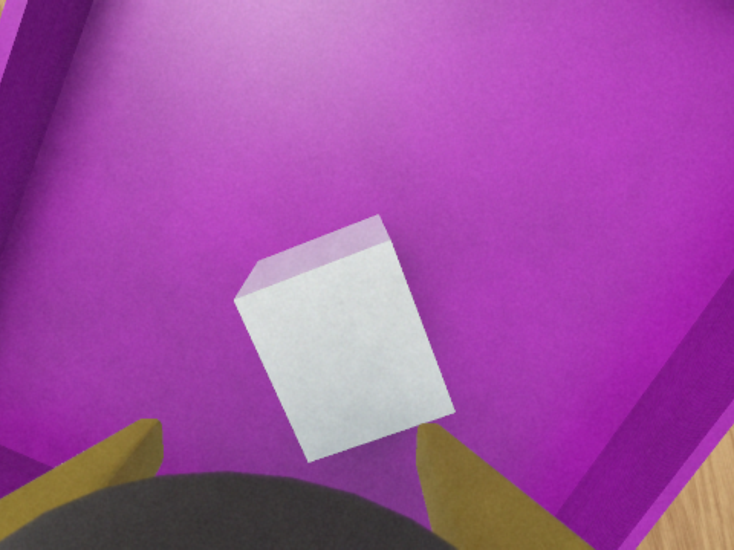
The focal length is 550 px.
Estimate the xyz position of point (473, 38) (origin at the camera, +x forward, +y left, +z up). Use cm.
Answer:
(19.0, -3.6, 8.0)

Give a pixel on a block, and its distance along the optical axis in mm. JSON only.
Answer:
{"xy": [343, 339], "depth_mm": 163}

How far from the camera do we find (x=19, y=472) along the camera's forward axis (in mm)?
213

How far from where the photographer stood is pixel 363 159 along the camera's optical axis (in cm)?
19.8

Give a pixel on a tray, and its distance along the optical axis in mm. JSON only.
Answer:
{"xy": [496, 177], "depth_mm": 202}

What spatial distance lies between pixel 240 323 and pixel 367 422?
0.229ft

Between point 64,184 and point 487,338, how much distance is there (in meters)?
0.169

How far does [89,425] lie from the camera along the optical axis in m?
0.220

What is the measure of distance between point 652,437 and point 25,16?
0.819 feet

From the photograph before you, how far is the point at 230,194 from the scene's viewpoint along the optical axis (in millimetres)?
199

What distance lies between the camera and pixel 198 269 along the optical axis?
206mm

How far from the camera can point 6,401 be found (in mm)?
215

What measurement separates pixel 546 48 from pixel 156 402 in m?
0.196

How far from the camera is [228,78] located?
189 millimetres

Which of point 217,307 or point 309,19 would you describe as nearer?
point 309,19

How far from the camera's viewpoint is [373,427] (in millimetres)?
170

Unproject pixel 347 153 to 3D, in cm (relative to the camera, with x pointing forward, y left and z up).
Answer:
(19.8, 0.7, 4.4)
